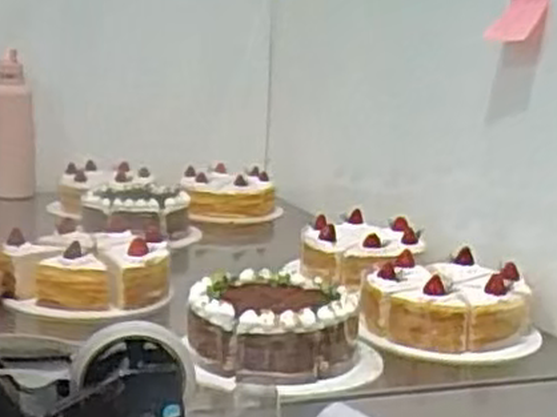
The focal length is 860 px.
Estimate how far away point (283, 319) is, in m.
0.838
